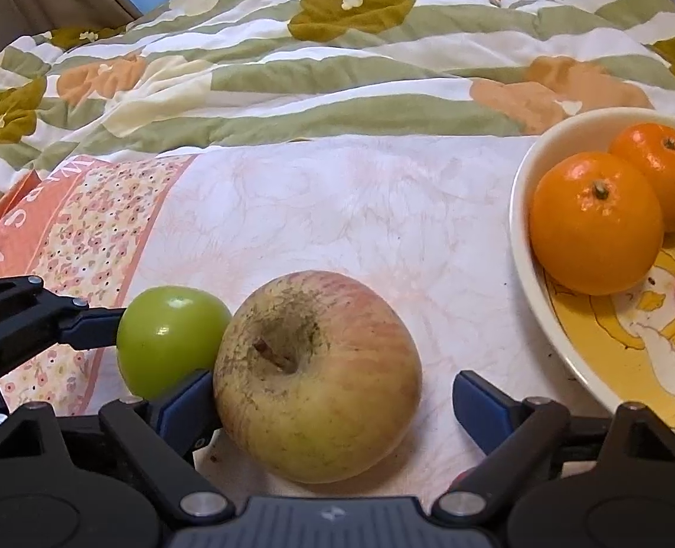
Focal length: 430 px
Determine whether the spot at column 585, row 215 or the spot at column 634, row 486 is closer to the camera.
Answer:
The spot at column 634, row 486 is the nearer one.
How distant is the spot at column 625, row 348 from the spot at column 634, row 486?
Answer:
Around 5.2 inches, point to point.
Which one's nearer, the spot at column 95, row 152 or the spot at column 289, row 298?
Answer:
The spot at column 289, row 298 is nearer the lens.
Depth difference? the spot at column 594, row 225 vs. the spot at column 243, row 533.
Answer:
Depth difference is 3.9 inches.
How far does the spot at column 625, row 348 lie from the point of view of this shot?
Answer:
6.3 inches or so.
What is the Euclidean distance between the spot at column 243, row 533 and the spot at column 585, row 215?
Answer:
My estimate is 6.2 inches.
If you measured straight from the spot at column 95, row 152 to the spot at column 594, row 225 with a ruler, what would you get?
Answer:
It comes to 32.1 inches.
